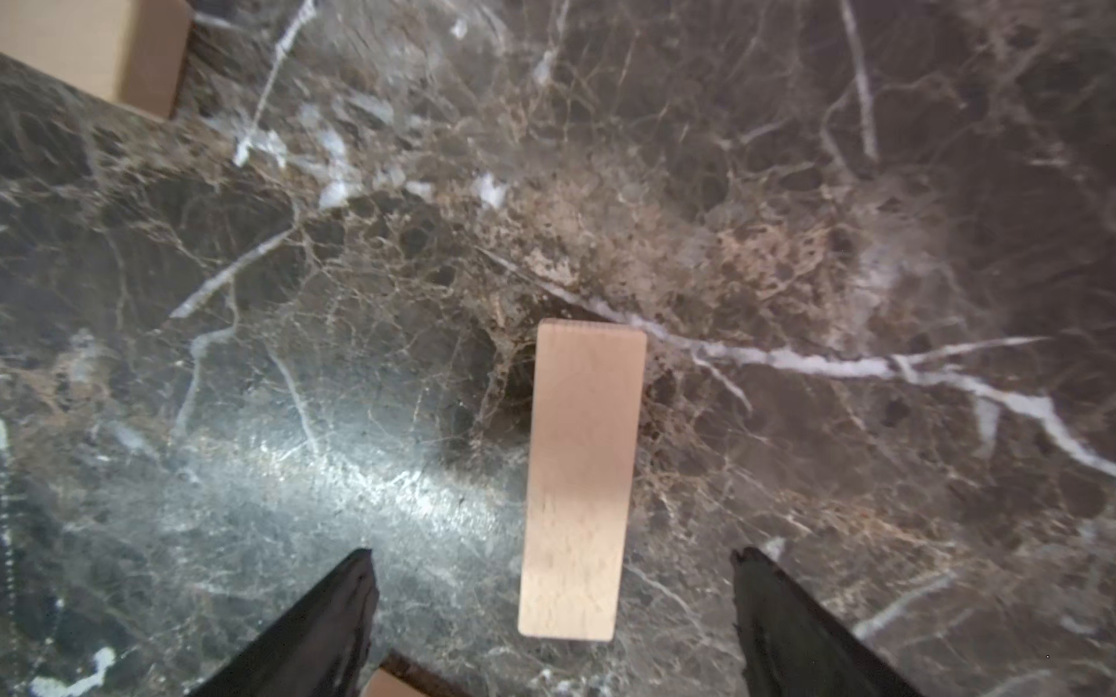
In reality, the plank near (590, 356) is 0.029 metres wide.
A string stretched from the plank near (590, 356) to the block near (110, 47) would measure 0.131 metres.
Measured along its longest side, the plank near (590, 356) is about 0.090 metres.
